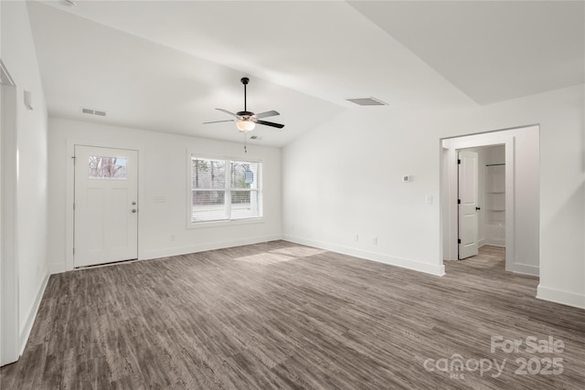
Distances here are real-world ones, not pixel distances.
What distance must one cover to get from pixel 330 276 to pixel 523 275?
3.10 m

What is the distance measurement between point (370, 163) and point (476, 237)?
2.86 metres

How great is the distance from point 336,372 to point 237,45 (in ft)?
10.3

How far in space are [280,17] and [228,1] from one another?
0.43 metres

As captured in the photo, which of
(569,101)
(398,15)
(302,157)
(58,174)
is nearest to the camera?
(398,15)

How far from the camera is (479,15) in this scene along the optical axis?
1.88m

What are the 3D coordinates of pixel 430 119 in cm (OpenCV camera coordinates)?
(226, -124, 432)

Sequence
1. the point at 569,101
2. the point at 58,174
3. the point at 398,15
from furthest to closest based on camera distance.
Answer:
the point at 58,174
the point at 569,101
the point at 398,15

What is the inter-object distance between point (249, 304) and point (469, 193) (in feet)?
16.1

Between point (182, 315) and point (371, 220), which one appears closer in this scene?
point (182, 315)

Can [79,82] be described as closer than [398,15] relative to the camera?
No

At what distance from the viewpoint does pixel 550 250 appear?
3242 millimetres

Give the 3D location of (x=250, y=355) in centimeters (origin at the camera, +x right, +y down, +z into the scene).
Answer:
(-34, 130, 213)

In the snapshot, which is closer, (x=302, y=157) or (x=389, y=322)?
(x=389, y=322)

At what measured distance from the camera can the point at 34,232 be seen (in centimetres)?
291

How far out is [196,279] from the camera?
13.1ft

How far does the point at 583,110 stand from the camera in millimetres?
3006

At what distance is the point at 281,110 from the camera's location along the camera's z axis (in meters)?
5.09

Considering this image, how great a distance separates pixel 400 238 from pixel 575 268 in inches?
84.1

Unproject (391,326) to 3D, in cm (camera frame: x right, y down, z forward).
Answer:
(97, 129, 260)

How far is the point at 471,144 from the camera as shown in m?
5.00

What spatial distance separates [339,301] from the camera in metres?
3.20

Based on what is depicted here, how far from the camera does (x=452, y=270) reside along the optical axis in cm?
449
